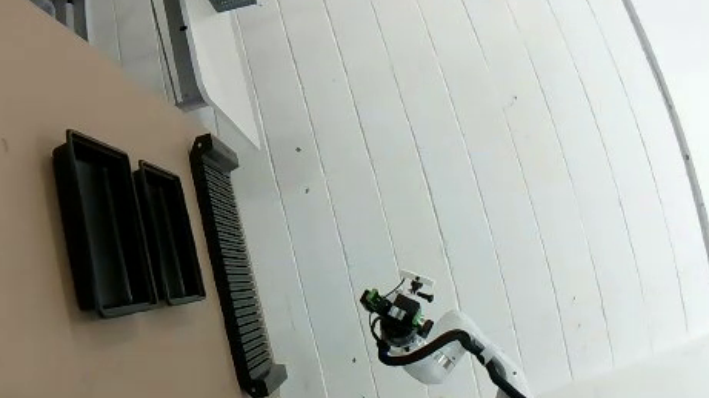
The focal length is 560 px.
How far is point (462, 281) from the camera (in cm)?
201.8
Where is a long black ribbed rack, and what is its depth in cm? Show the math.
Position in the image: (211, 159)
Opposite edges: (206, 136), (266, 395)
Apparent size = √((266 − 206)² + (395 − 136)²) = 266 px
Physical size ≈ 46.8 cm
Depth = focal length × physical size / apparent size = 560 × 46.8 / 266 = 98.5 cm
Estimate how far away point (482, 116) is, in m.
2.041
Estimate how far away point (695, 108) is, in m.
1.840
